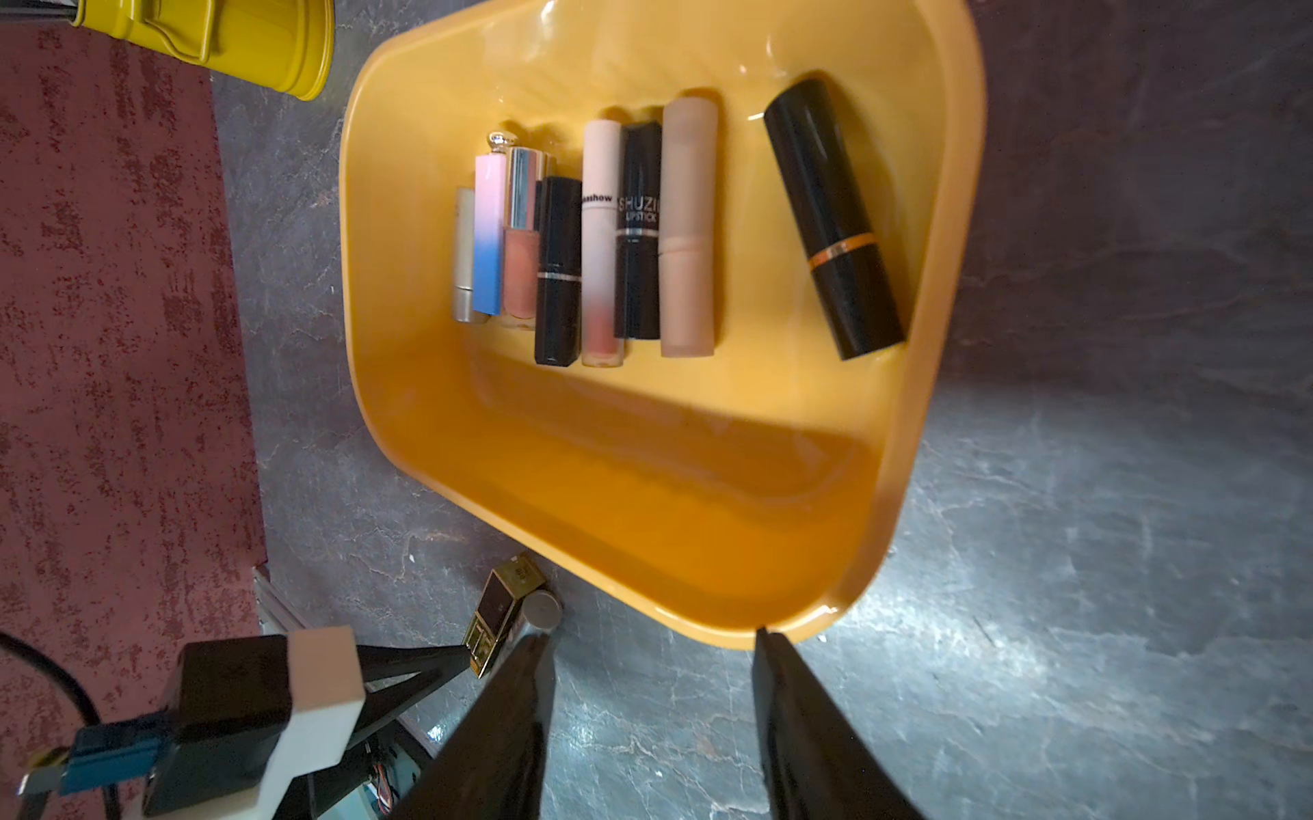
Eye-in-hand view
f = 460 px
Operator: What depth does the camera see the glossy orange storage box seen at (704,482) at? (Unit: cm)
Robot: Estimated at 19.4 centimeters.
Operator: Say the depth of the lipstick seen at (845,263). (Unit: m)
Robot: I'd say 0.137 meters.
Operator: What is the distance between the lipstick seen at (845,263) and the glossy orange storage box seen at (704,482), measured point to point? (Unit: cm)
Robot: They're about 9.7 centimeters apart.
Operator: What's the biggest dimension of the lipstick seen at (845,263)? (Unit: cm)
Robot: That's around 7.8 centimeters.
